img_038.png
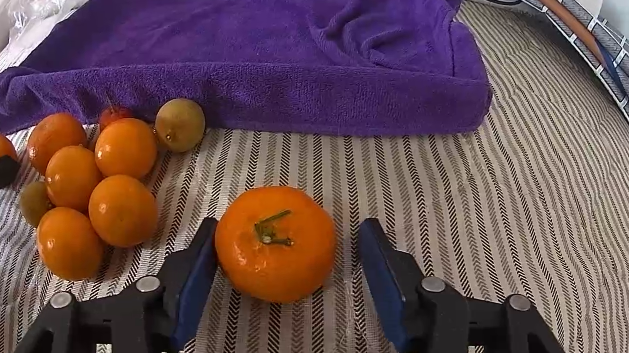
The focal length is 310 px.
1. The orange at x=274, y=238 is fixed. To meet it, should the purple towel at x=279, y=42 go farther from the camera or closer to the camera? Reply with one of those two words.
Closer.
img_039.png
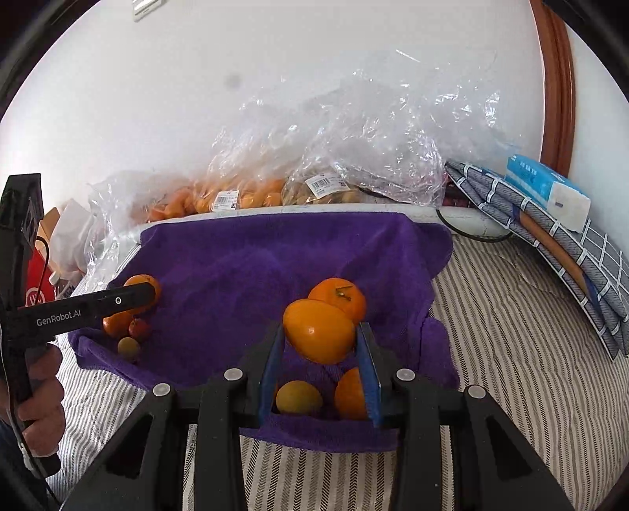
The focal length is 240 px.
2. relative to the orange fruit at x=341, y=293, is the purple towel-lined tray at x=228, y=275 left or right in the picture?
Left.
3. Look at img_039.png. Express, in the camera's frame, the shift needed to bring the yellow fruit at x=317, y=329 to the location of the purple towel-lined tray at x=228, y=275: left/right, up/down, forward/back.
Left: 95 millimetres, up: 20 millimetres, forward: 130 millimetres.
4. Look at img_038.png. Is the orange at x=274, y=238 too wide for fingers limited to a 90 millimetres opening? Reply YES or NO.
NO.
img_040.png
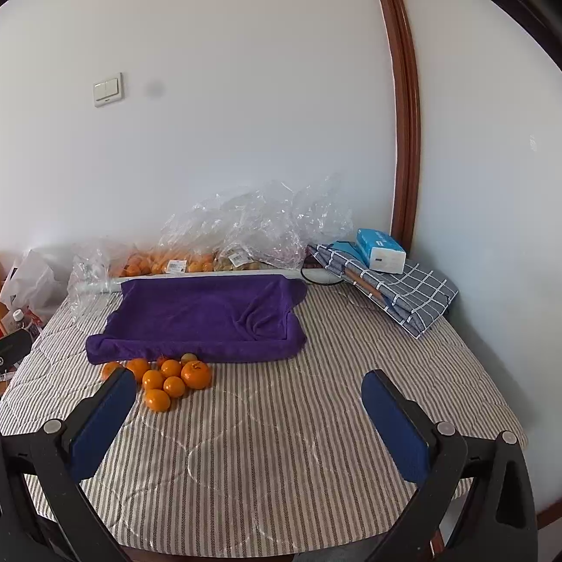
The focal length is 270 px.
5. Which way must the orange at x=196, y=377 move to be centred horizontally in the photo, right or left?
Right.
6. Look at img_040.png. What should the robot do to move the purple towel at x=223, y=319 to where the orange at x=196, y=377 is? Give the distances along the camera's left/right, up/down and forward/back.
Left: 25 millimetres, down: 70 millimetres, back: 137 millimetres.
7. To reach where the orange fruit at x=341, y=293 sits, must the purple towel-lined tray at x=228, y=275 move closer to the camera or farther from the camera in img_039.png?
Closer.
